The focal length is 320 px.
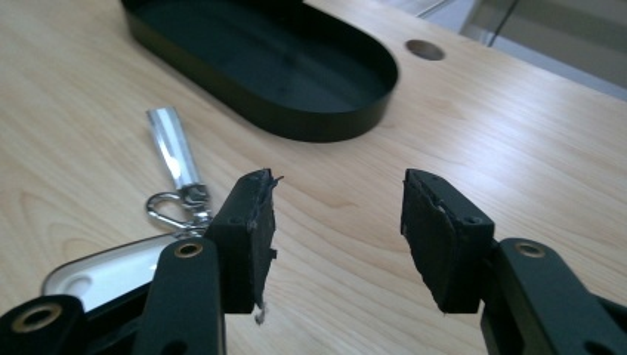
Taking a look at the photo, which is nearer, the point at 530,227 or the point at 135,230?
the point at 135,230

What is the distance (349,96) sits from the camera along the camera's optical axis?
290 millimetres

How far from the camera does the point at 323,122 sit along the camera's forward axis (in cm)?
23.0

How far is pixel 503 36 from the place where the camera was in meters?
1.206

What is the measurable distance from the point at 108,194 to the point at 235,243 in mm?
161

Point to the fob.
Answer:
(111, 271)

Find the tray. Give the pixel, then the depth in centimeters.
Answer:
[311, 114], 22.4 centimeters

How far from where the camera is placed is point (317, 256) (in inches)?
7.31

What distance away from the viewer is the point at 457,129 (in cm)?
28.5

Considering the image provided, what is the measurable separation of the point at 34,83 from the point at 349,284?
28.0cm

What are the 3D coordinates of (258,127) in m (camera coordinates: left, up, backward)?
(0.042, 0.039, -0.249)

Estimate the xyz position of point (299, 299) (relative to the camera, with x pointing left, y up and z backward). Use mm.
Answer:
(7, -64, -168)

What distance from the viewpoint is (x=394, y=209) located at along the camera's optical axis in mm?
216

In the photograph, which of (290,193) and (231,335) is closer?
(231,335)

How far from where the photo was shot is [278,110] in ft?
0.745

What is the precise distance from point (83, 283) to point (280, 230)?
0.101 meters

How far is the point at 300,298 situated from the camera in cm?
16.9

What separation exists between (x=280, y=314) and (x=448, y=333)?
8.9 cm
